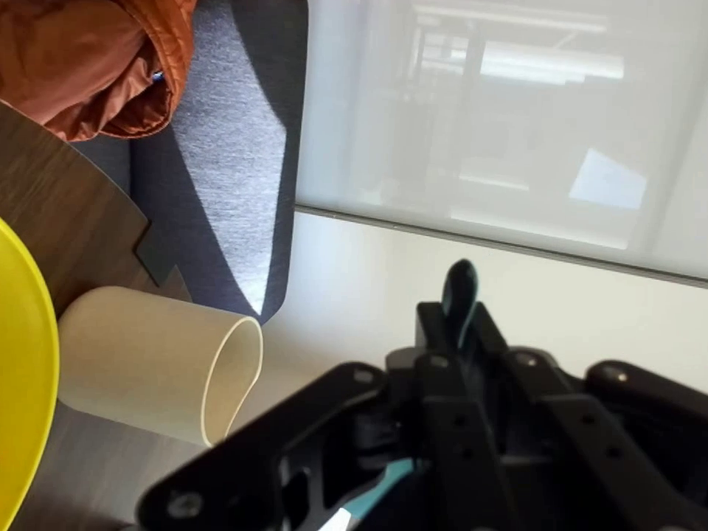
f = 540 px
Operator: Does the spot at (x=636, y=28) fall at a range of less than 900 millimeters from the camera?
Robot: no
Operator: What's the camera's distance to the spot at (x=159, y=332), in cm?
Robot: The spot at (x=159, y=332) sits about 31.0 centimeters away.
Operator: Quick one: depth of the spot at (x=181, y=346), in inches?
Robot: Its depth is about 12.0 inches.
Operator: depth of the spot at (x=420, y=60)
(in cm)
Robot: Its depth is about 155.7 centimeters.
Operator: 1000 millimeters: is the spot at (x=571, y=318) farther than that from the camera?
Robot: yes
